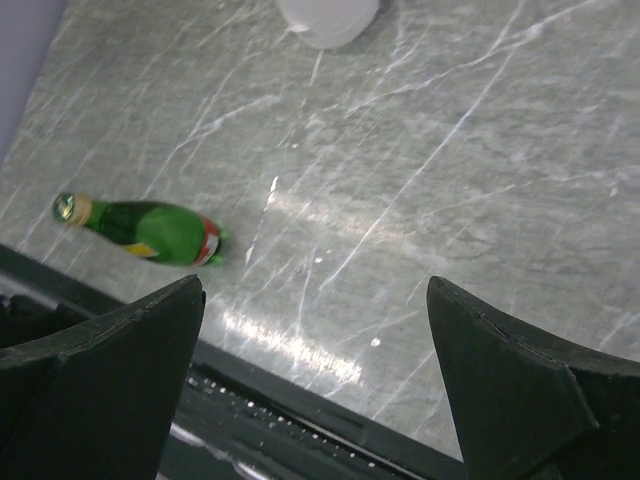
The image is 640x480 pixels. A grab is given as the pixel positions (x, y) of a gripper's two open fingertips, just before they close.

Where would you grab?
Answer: [[102, 242], [104, 185]]

